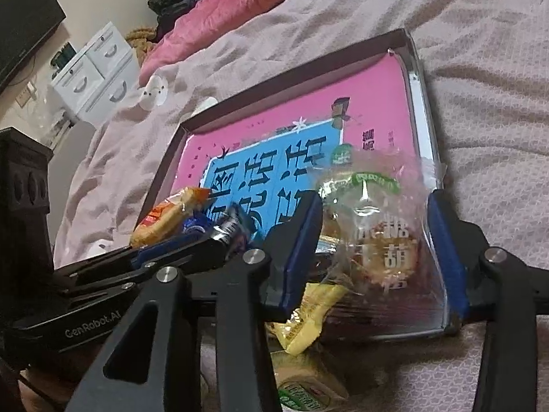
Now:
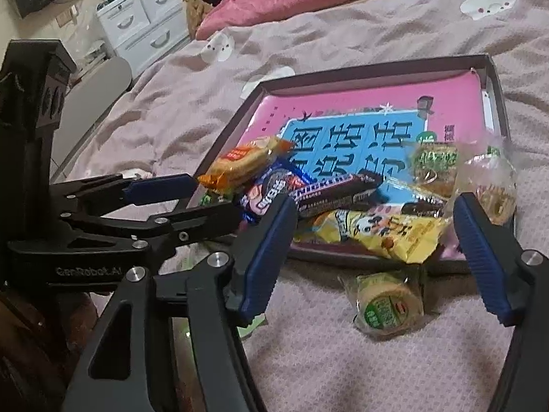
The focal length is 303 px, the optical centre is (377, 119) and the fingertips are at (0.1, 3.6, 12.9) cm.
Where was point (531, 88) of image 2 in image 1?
[466, 56]
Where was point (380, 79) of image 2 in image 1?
[292, 89]
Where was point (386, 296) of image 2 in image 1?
[294, 381]
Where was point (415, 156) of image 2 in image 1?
[318, 188]
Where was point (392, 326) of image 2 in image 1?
[317, 408]
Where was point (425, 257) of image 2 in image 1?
[307, 349]
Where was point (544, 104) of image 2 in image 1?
[486, 73]
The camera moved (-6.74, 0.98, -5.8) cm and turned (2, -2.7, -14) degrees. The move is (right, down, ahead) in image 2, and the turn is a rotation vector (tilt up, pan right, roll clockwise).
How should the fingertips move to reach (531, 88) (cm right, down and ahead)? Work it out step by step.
Same point in image 1: (466, 56)
Lens distortion: too large to triangulate
Depth ≈ 26.6 cm
Right of the camera ≈ 15.0 cm
Down from the camera ≈ -3.0 cm
From the fingertips = (right, down, depth) - fingertips = (15.0, -3.0, 26.6) - (0.1, 3.6, 12.9) = (14.9, -6.6, 13.7) cm
If I closed now, would that point be between the fingertips? no
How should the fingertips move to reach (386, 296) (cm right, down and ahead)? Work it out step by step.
Same point in image 1: (294, 381)
Lens distortion: too large to triangulate
Depth ≈ 15.3 cm
Right of the camera ≈ 0.6 cm
Down from the camera ≈ 10.2 cm
From the fingertips = (right, down, depth) - fingertips = (0.6, 10.2, 15.3) - (0.1, 3.6, 12.9) = (0.5, 6.6, 2.4) cm
If I closed now, would that point be between the fingertips? no
